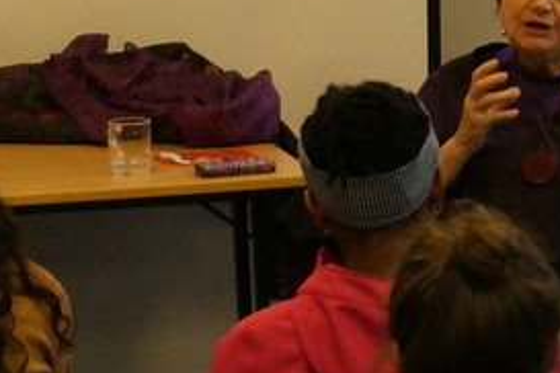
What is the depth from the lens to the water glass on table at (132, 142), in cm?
512.0
